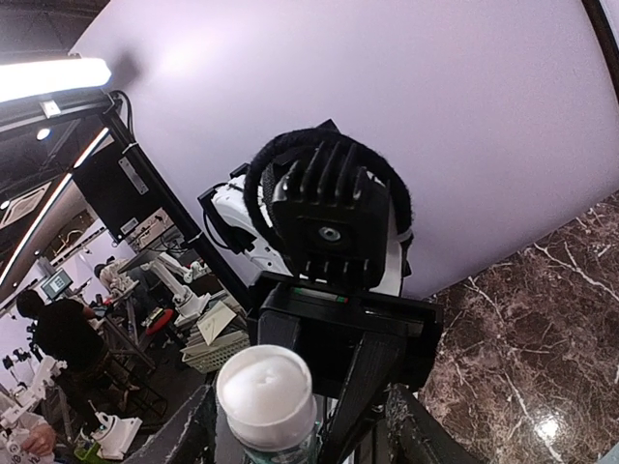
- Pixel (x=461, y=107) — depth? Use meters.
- Its depth is about 0.535 m.
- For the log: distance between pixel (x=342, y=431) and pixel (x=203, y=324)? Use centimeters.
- Around 88.3 cm.
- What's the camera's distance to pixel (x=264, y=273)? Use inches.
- Roughly 7.0 in from the viewpoint.
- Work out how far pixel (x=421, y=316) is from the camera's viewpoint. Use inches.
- Looks like 6.0 in.
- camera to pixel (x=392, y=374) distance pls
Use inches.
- Pixel (x=392, y=374) sits about 5.1 in away.
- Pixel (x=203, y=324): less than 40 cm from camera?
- No.
